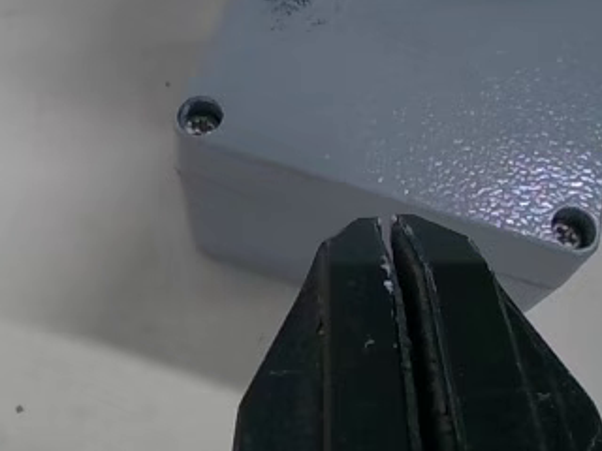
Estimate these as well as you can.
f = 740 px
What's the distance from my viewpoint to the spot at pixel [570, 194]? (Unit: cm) Around 12.6 centimeters.
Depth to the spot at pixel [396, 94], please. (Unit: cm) The camera is 13.2 centimeters from the spot at pixel [396, 94].
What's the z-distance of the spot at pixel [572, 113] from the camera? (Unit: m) It's 0.133 meters away.
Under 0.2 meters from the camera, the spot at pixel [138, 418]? Yes
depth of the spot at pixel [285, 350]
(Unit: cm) That's 7.2 centimeters.
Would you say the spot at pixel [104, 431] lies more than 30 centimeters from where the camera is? No
